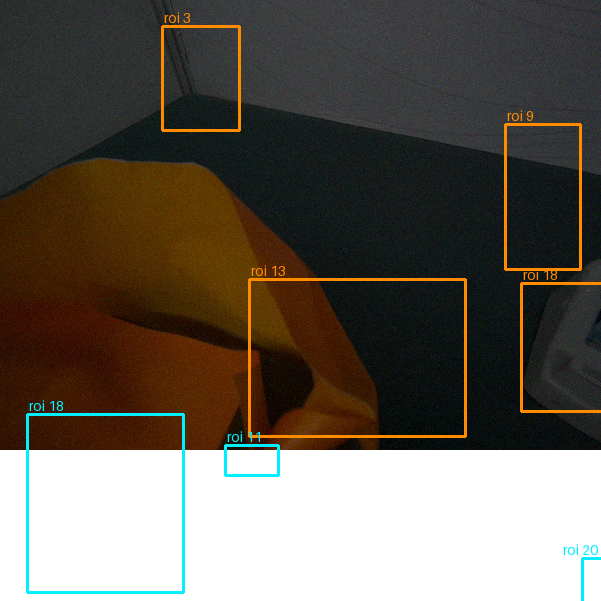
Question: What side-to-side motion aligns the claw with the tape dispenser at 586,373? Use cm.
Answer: right by 20.9 cm

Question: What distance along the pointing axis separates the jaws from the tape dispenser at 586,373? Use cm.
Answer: 7.1 cm

